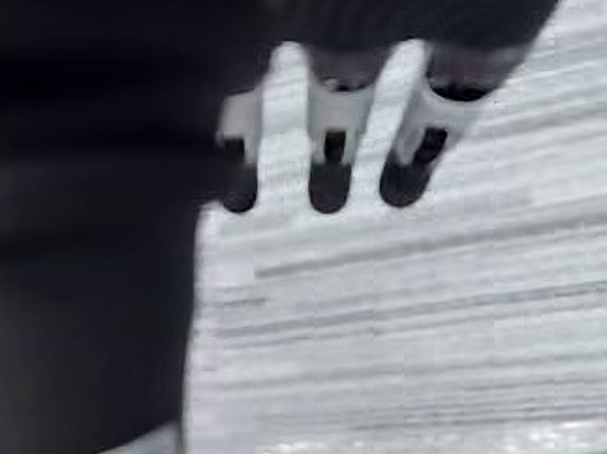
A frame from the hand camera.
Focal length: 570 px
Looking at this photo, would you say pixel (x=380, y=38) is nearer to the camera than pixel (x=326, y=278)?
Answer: yes
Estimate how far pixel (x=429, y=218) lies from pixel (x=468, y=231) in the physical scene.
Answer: about 1.7 inches
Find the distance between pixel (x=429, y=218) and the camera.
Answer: about 24.5 inches
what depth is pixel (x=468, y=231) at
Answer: about 23.8 inches
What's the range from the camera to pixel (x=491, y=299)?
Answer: about 22.3 inches
